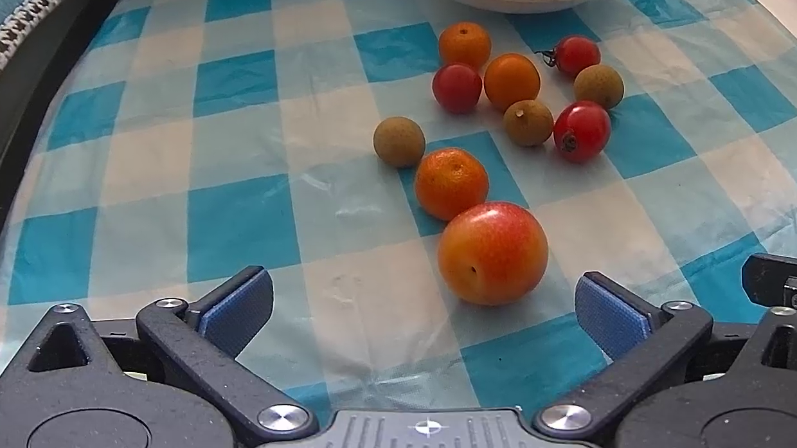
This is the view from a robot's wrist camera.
Q1. Suppose the image is mirrored across its vertical midline. Is the blue checked cloth located at (205, 144) then left or right of centre?
A1. Right.

Q2. In a mirror-image copy of this photo, is the red fruit located at (455, 83) to the right or left of the red cherry tomato located at (583, 123)?
A2. Right.

Q3. Is the claim 'the blue checked cloth located at (205, 144) is not on the left side of the photo' correct?
A3. No.

Q4. To get the red cherry tomato located at (583, 123) sliding away from the red fruit located at (455, 83), which side of it do I hit, right or left, camera view?
A4. Left.

